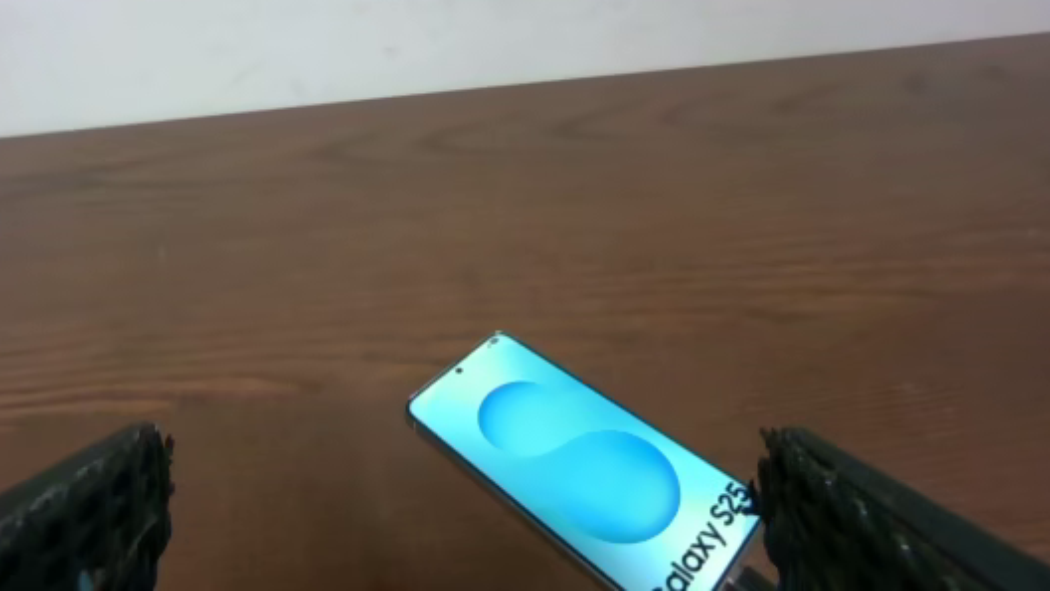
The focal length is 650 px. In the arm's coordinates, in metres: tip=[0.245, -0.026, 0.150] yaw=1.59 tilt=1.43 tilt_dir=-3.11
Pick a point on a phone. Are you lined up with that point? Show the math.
Phone: at (621, 494)
Spot straight below the gripper: below the image
Offset right in the image ≈ 0.058 m
Offset up in the image ≈ 0.094 m
Image right, in the arm's axes = (cos(yaw), sin(yaw)) = (cos(1.59), sin(1.59)) = (-0.019, 1.000)
Image up, in the arm's axes = (-sin(yaw), cos(yaw)) = (-1.000, -0.019)
Move = offset right · image right + offset up · image up = 0.058 · (-0.019, 1.000) + 0.094 · (-1.000, -0.019) = (-0.095, 0.056) m
New position = tip + move = (0.245, -0.026) + (-0.095, 0.056) = (0.150, 0.030) m
Distance to move = √((-0.095)² + 0.056²) = 0.110 m
Lined up (within 0.02 m)? 0.110 ≥ 0.02, so no
